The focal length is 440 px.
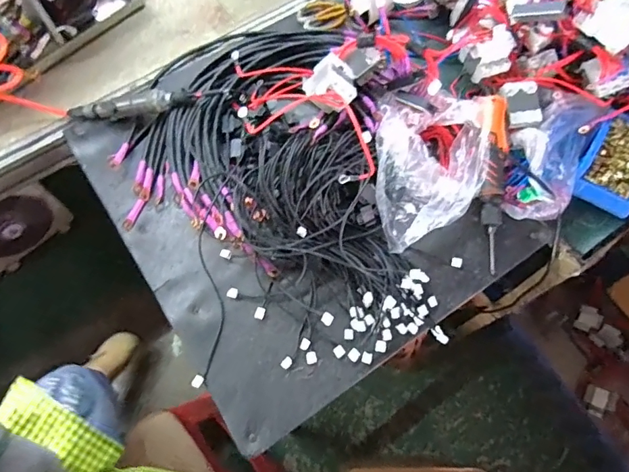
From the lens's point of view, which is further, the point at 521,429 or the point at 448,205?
the point at 521,429

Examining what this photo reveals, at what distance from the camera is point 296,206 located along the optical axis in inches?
27.82

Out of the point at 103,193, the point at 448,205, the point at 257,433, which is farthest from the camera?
the point at 103,193

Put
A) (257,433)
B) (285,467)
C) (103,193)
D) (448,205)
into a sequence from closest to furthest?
(257,433) → (448,205) → (103,193) → (285,467)

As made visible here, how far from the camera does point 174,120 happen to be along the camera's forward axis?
2.714 feet

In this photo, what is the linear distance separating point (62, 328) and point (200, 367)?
3.785 ft

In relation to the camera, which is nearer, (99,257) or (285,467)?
(285,467)

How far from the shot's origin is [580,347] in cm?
142.5

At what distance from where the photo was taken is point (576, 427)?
1309 millimetres

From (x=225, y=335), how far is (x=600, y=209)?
2.189ft

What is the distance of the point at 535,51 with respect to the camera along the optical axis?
31.88 inches

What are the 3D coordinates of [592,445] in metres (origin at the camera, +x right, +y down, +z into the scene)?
(0.804, 0.606, 1.289)

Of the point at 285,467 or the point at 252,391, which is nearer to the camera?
the point at 252,391

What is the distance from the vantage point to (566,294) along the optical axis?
53.77 inches

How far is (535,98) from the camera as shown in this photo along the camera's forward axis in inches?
30.57

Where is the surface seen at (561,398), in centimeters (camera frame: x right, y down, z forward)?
(74.0, 48.7, 133.1)

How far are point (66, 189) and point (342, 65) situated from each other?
1.334 m

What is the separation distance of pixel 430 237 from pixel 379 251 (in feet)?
0.321

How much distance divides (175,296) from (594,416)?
1.286m

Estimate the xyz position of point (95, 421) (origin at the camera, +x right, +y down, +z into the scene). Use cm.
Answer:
(-35.1, 29.7, 70.1)

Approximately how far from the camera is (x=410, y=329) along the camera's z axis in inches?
26.82

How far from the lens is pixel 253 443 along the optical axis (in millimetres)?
650

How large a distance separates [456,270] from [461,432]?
83.8 cm
